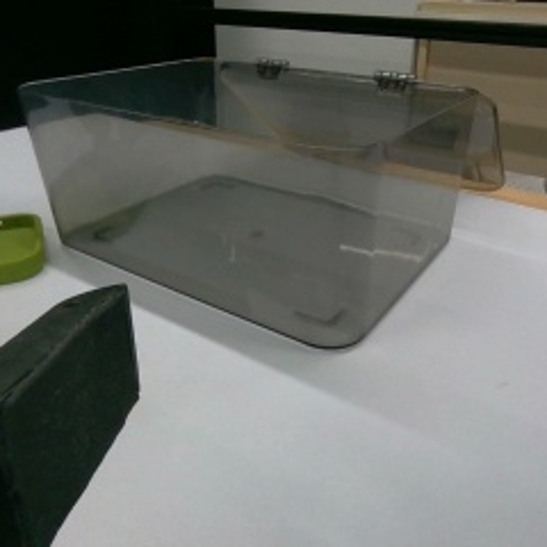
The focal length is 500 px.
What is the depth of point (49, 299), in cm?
26.8
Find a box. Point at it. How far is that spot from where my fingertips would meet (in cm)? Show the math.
Where the fingertips would meet: pixel (355, 301), depth ≈ 11.2 cm
Box: pixel (233, 229), depth ≈ 22.9 cm
Ahead = object depth - fingertip depth = 22.9 - 11.2 = 11.7 cm
Right of the fingertips ≈ -4.7 cm
Down from the fingertips ≈ -2.7 cm
Straight-line distance = √(ahead² + right² + down²) = √(11.7² + (-4.7)² + (-2.7)²) = 12.9 cm
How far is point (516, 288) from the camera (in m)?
0.287
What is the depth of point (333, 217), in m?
0.202
